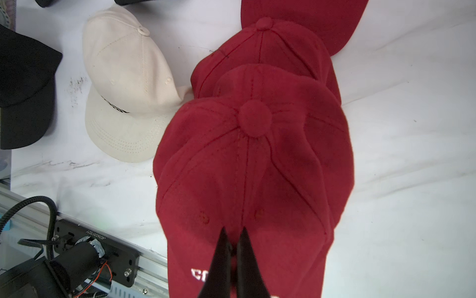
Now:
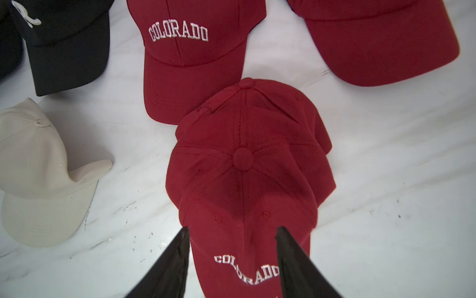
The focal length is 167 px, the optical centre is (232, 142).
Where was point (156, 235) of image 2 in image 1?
hidden
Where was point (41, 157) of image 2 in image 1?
[151, 67]
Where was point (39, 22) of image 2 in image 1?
out of view
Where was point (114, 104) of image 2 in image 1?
[202, 25]
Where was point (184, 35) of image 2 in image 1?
out of view
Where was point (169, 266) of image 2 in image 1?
on the gripper
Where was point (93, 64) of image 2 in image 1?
out of view
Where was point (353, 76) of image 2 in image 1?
out of view
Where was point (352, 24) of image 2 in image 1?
out of view
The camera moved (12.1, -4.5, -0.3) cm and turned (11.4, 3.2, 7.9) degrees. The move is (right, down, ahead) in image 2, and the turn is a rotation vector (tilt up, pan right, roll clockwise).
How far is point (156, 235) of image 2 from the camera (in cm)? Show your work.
In image 1: hidden, so can't triangulate
Depth by eye ≈ 25.9 cm
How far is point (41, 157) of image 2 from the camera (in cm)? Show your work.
In image 1: (151, 67)
Lens distortion: small
With the camera's turn undone = (151, 67) rotated by (-11.4, -3.2, -7.9) degrees = (137, 114)
Parallax in x = 137 - 41 = 96 px
Pixels from centre = 137 - 232 = -95 px
Depth = (focal length × move right - pixels from centre × move ahead) / parallax = (167 × 12.1 - (-95) × (-0.3)) / 96 = (2020.7 - 28.5) / 96 = 1992.2 / 96 = 20.8 cm
